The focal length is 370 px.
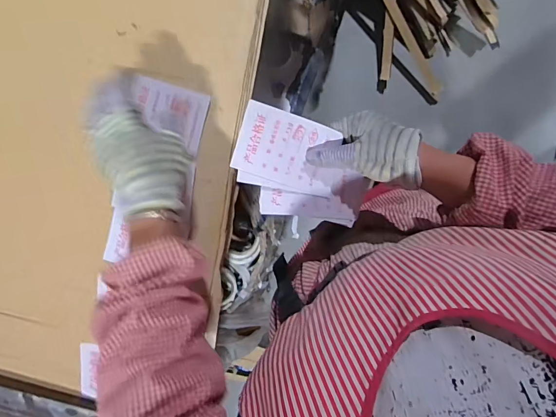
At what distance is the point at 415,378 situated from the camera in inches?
9.28

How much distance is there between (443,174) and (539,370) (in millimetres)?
220

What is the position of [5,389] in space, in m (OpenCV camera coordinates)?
(-0.375, 0.250, 0.511)

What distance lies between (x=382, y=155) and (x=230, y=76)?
0.214m

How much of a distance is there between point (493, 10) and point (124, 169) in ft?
4.240

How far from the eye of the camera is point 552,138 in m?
1.312

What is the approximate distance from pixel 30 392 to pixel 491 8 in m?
1.491

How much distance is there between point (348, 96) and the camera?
1.412 meters

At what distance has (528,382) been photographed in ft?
0.682

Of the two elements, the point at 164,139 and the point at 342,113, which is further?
the point at 342,113

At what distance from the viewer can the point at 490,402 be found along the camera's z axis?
0.213m

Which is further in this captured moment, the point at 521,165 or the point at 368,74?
the point at 368,74

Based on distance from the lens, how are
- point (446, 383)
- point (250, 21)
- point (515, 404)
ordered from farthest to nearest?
point (250, 21) → point (446, 383) → point (515, 404)

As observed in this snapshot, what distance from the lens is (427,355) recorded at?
0.810 ft

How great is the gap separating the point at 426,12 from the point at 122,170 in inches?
47.54

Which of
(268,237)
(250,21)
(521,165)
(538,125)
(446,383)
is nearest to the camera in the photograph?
(446,383)

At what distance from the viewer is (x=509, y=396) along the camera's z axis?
0.209 meters

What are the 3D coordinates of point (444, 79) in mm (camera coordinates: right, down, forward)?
(579, -447, 1288)

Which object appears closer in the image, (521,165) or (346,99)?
(521,165)

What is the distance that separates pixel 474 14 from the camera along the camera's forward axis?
3.982 ft

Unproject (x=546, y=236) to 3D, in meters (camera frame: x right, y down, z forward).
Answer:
(0.218, 0.023, 0.301)

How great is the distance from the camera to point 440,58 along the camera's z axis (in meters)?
1.293

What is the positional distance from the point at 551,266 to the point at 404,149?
0.508 feet
